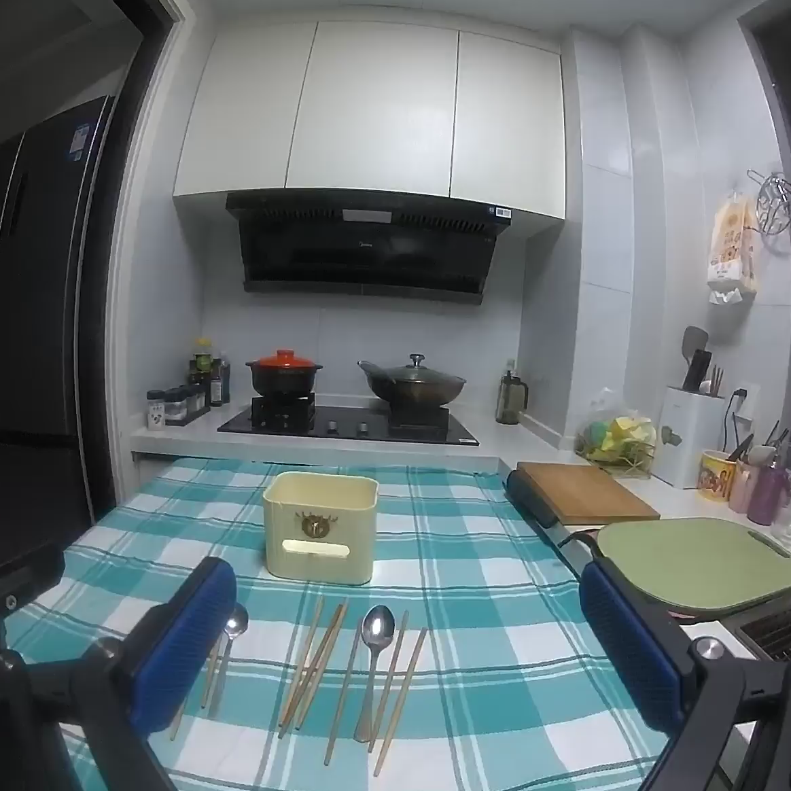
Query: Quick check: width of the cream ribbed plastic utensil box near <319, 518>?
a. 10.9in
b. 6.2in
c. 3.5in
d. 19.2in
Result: b
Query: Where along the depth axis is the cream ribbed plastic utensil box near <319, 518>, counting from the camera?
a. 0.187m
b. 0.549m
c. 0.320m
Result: b
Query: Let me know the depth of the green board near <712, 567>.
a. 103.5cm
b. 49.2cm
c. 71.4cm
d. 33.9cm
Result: b
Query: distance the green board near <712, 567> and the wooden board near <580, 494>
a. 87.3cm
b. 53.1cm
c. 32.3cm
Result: c
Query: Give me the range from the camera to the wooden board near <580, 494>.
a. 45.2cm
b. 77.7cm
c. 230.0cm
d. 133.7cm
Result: b
